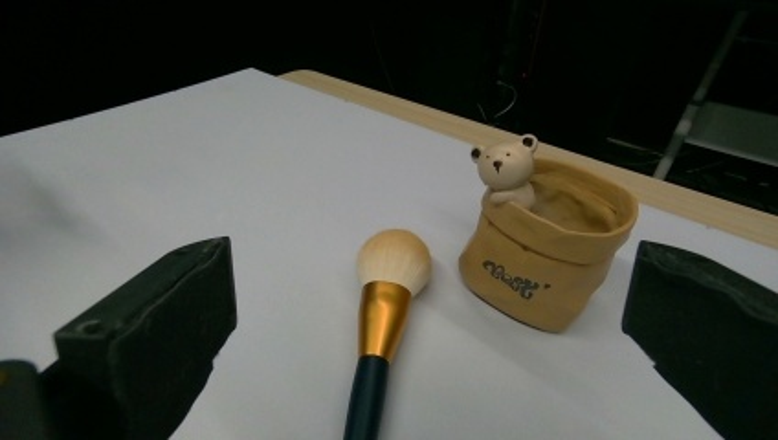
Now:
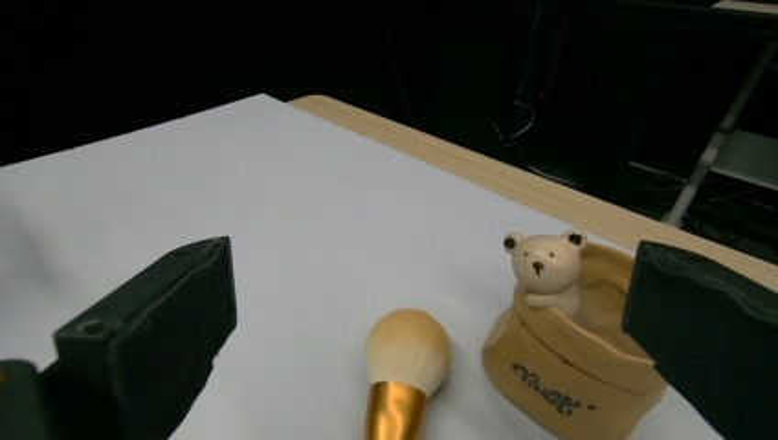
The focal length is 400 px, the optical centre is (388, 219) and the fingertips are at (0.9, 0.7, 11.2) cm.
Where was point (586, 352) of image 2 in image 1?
[540, 235]
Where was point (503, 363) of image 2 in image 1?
[475, 264]
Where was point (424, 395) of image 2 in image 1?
[409, 291]
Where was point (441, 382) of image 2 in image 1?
[423, 285]
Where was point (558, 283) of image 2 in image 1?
[514, 178]
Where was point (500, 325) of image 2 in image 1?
[473, 236]
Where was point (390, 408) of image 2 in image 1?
[379, 299]
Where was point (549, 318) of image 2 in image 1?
[509, 211]
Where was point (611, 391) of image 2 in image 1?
[562, 267]
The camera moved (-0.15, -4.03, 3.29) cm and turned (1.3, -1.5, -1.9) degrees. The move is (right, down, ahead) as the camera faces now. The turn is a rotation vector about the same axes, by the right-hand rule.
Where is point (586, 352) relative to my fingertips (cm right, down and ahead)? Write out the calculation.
Same point in image 1: (540, 235)
Lens distortion: small
With the camera's turn undone = (540, 235) rotated by (-1.3, 1.5, 1.9) degrees = (552, 250)
Parallax in y = 250 - 352 = -102 px
Pixels from centre = 250 - 219 = 31 px
Depth = (focal length * move down - pixels from centre * move ahead) / parallax = (400 * (-4.03) - 31 * 3.29) / (-102) = (-1612 - 101.99) / (-102) = -1713.99 / (-102) = 16.8 cm
Right of the camera = (x - centre x) * depth / focal length = (586 - 388) * 16.8 / 400 = 8.3 cm
Down from the camera = (y - centre y) * depth / focal length = (352 - 219) * 16.8 / 400 = 5.6 cm
Offset = (right, down, depth) - fingertips = (8.3, 5.6, 16.8) - (0.9, 0.7, 11.2) = (7.4, 4.9, 5.6) cm
Would closing now pinch that exact spot? no
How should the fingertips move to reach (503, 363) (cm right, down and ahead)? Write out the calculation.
Same point in image 1: (475, 264)
Lens distortion: small
With the camera's turn undone = (475, 264) rotated by (-1.3, 1.5, 1.9) degrees = (485, 277)
Parallax in y = 277 - 363 = -86 px
Pixels from centre = 277 - 219 = 58 px
Depth = (focal length * move down - pixels from centre * move ahead) / parallax = (400 * (-4.03) - 58 * 3.29) / (-86) = (-1612 - 190.82) / (-86) = -1802.82 / (-86) = 21.0 cm
Right of the camera = (x - centre x) * depth / focal length = (503 - 388) * 21.0 / 400 = 6.0 cm
Down from the camera = (y - centre y) * depth / focal length = (363 - 219) * 21.0 / 400 = 7.6 cm
Offset = (right, down, depth) - fingertips = (6.0, 7.6, 21.0) - (0.9, 0.7, 11.2) = (5.1, 6.9, 9.8) cm
Would closing now pinch that exact spot? no
